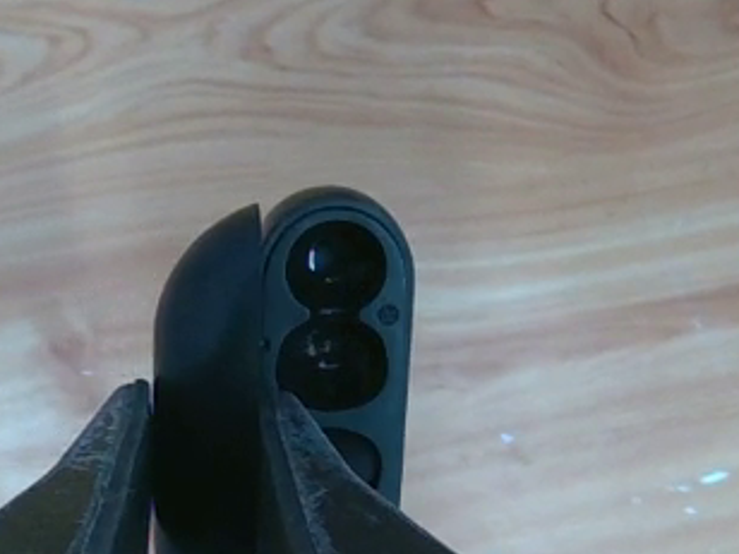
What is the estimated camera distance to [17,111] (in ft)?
1.02

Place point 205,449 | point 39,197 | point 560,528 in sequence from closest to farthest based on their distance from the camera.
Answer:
point 205,449 < point 39,197 < point 560,528

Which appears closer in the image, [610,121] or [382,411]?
[382,411]

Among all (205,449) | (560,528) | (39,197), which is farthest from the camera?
(560,528)

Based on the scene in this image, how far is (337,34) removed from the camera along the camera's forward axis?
331mm

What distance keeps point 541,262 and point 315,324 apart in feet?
0.67

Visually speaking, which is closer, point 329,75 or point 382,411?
point 382,411

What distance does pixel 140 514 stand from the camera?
0.350ft

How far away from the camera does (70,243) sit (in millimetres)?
313

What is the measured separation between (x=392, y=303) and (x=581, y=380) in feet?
0.68

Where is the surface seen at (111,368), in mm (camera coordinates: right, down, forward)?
(-81, 28, 315)

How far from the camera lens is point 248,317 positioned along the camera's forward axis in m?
0.13

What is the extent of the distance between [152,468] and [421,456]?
0.695ft

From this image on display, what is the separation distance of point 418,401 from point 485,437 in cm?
2.5

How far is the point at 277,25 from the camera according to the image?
0.33m

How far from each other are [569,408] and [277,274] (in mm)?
218

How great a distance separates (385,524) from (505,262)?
25.0 cm

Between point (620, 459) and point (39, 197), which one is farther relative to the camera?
point (620, 459)

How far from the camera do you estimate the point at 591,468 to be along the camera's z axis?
347 millimetres

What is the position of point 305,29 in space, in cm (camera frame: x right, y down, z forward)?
(-2.1, -7.8, 32.9)

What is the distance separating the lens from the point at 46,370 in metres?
0.31

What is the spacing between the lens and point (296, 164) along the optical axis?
1.077 ft

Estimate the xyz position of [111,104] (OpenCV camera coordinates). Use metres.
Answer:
(-0.081, -0.054, 0.316)
